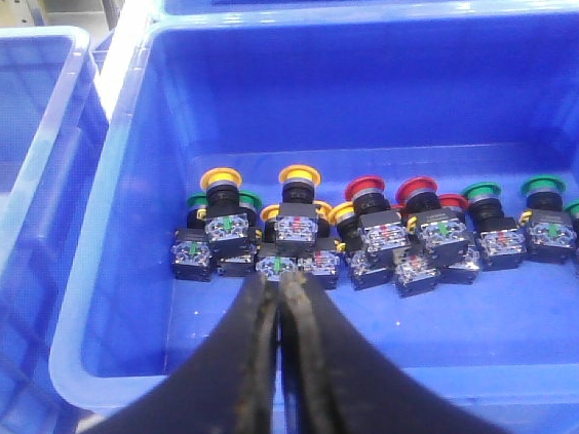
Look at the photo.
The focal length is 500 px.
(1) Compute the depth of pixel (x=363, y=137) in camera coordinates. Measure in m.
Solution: 0.532 meters
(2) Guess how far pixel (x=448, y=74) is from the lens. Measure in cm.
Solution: 47.0 centimeters
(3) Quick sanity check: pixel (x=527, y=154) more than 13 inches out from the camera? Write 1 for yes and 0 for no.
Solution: 1
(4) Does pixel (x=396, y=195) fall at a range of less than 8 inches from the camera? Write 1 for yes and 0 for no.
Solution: 0
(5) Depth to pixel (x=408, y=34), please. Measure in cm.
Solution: 43.5 centimeters
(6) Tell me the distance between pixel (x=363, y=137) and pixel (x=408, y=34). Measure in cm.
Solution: 12.5 centimeters
